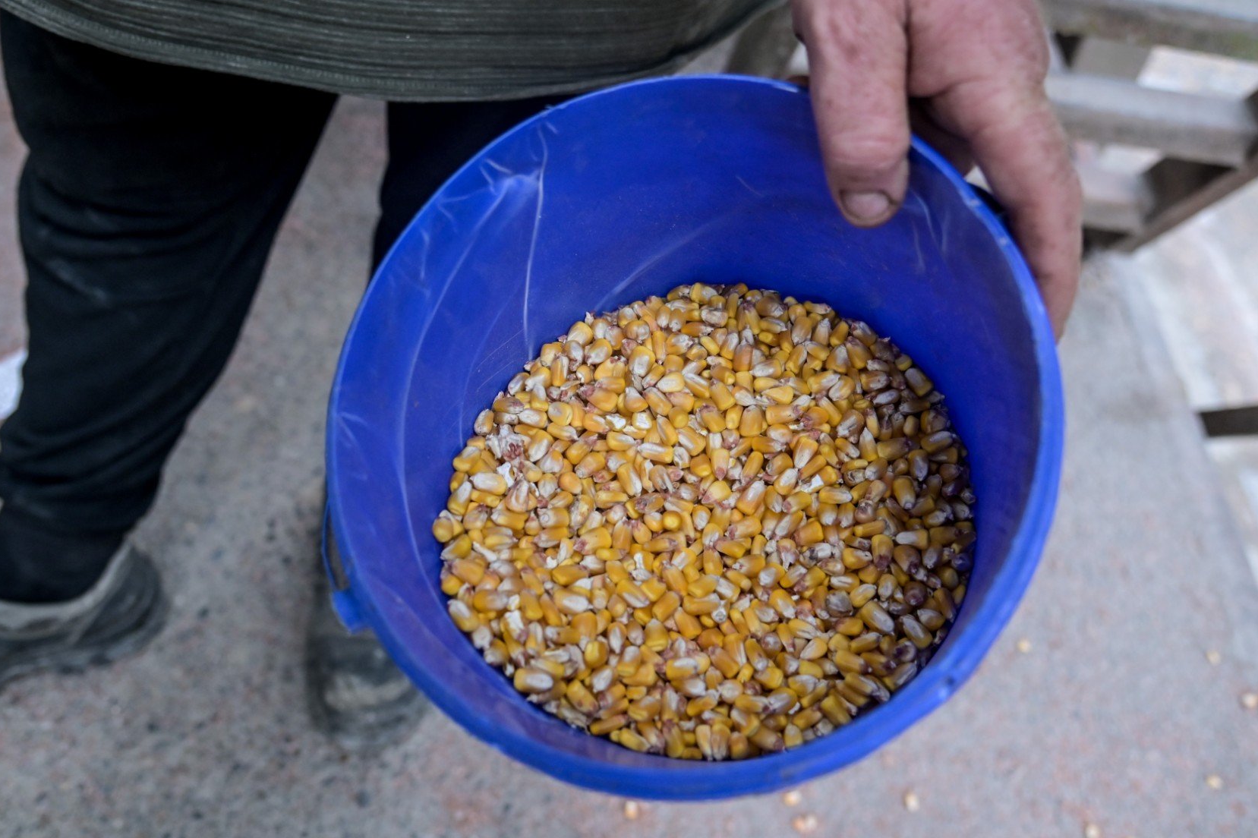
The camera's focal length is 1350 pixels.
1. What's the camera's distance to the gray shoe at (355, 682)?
It's 108.3cm away.
